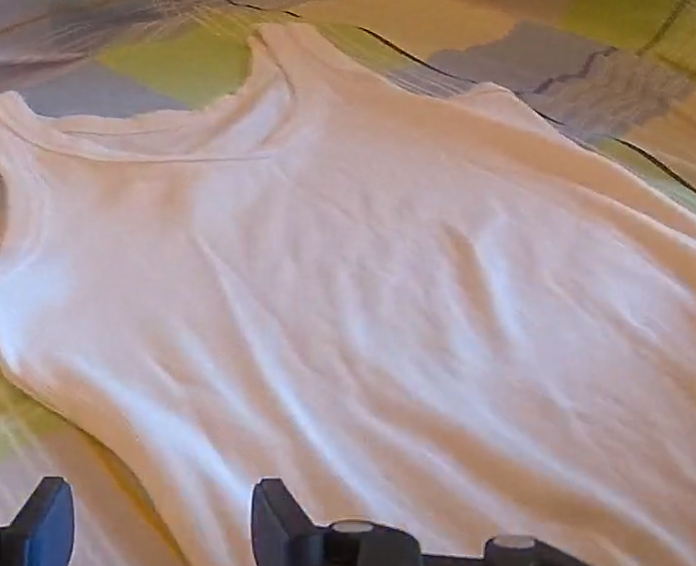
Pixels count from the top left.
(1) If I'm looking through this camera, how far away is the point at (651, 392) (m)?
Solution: 0.276
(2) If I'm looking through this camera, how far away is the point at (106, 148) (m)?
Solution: 0.376
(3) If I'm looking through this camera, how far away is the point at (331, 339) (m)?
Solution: 0.274
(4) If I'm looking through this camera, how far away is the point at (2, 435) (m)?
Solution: 0.226
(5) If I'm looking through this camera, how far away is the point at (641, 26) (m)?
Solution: 0.566
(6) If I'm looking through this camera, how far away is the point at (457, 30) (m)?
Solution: 0.563
